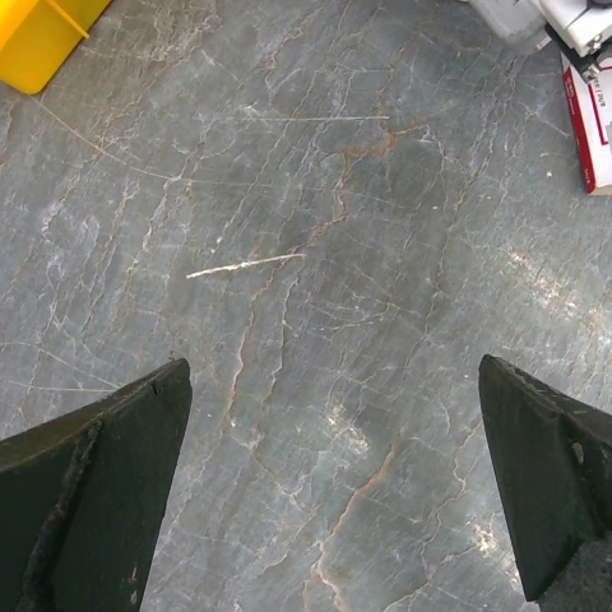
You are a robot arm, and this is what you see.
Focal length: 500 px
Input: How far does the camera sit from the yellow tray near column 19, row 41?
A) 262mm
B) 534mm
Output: A
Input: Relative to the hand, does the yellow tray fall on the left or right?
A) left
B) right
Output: A
